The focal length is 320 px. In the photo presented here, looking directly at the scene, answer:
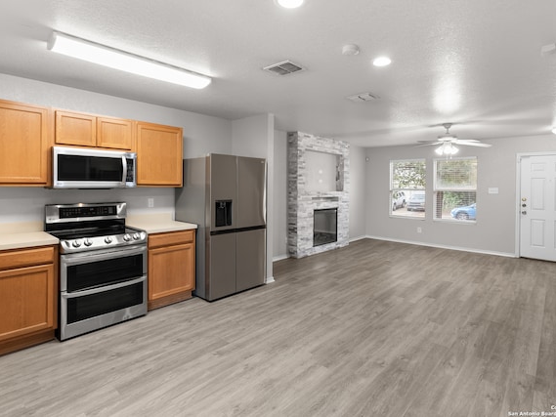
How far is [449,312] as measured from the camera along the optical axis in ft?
12.1

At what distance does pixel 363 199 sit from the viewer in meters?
8.63

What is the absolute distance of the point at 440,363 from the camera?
260 cm

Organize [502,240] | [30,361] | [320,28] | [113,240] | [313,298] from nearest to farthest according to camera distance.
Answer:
[320,28], [30,361], [113,240], [313,298], [502,240]

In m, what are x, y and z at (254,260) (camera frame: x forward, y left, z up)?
(4.47, 0.32, -0.72)

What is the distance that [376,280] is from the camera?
4.87 m

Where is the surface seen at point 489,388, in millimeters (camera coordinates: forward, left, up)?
(2284, -1499, -1276)

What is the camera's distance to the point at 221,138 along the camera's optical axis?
5028mm

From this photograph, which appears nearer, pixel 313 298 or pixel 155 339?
pixel 155 339

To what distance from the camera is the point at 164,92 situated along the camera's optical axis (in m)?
3.62

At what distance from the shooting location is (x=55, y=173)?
3.06 meters

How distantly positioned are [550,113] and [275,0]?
4.48 meters

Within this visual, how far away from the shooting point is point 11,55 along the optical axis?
2.67m

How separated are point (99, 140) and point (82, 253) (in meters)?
1.20

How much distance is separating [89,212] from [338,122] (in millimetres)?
3791

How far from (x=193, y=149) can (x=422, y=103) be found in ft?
10.2

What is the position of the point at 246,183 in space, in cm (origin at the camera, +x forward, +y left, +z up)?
(432, 42, 34)

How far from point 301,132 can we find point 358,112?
6.18ft

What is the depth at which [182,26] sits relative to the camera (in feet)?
7.20

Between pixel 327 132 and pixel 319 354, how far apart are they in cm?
454

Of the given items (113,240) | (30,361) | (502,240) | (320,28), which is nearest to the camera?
(320,28)

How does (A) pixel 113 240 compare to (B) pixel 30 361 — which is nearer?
(B) pixel 30 361

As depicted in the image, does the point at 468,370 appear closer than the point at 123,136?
Yes
